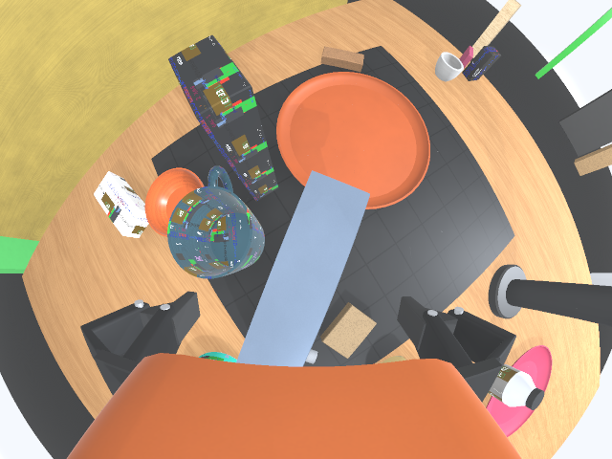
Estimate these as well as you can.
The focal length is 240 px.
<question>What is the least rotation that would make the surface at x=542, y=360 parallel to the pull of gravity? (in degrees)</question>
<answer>68</answer>
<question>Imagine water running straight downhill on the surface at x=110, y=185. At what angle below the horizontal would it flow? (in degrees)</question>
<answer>1</answer>
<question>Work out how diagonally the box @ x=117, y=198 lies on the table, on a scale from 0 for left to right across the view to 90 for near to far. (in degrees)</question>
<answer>39</answer>
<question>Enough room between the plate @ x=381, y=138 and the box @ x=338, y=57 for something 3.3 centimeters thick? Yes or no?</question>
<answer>no</answer>
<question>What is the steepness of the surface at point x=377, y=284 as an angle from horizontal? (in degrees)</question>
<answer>0</answer>
